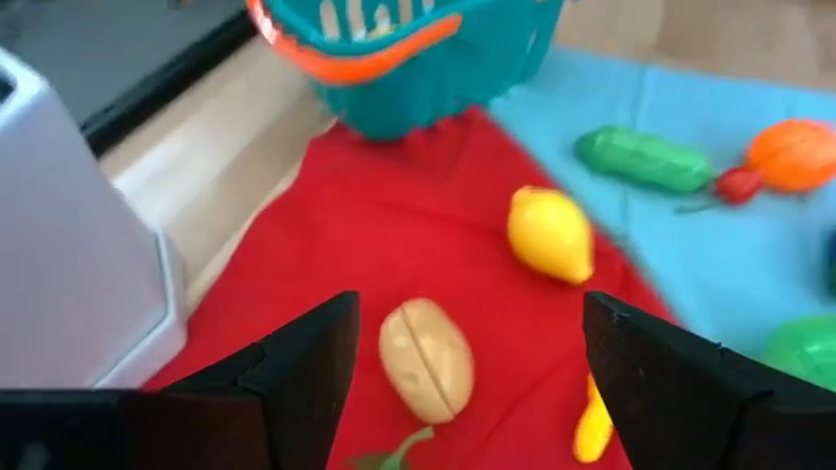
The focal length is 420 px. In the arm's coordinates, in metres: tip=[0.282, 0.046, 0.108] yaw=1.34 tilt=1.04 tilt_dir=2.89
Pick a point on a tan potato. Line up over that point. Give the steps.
Tan potato: at (427, 359)
Where the gripper would land: (441, 420)
Error right in the picture ≈ -0.007 m
Error up in the picture ≈ 0.019 m
Picture right, in the arm's axes = (cos(yaw), sin(yaw)) = (cos(1.34), sin(1.34)) = (0.229, 0.973)
Picture up, in the arm's axes = (-sin(yaw), cos(yaw)) = (-0.973, 0.229)
Move = error right · picture right + error up · picture up = -0.007 · (0.229, 0.973) + 0.019 · (-0.973, 0.229) = (-0.020, -0.002) m
Target = tip + move = (0.282, 0.046) + (-0.020, -0.002) = (0.262, 0.044) m
Distance to move = √((-0.020)² + (-0.002)²) = 0.02010 m
Lined up already (within 0.02 m)? 0.02010 ≥ 0.02, so no
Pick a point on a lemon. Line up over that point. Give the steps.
Lemon: at (549, 234)
Where the gripper would land: (441, 420)
Error right in the picture ≈ 0.061 m
Error up in the picture ≈ 0.093 m
Picture right, in the arm's axes = (cos(yaw), sin(yaw)) = (cos(1.34), sin(1.34)) = (0.229, 0.973)
Picture up, in the arm's axes = (-sin(yaw), cos(yaw)) = (-0.973, 0.229)
Move = error right · picture right + error up · picture up = 0.061 · (0.229, 0.973) + 0.093 · (-0.973, 0.229) = (-0.077, 0.081) m
Target = tip + move = (0.282, 0.046) + (-0.077, 0.081) = (0.205, 0.127) m
Distance to move = √((-0.077)² + 0.081²) = 0.112 m
Lined up already (within 0.02 m)? 0.112 ≥ 0.02, so no
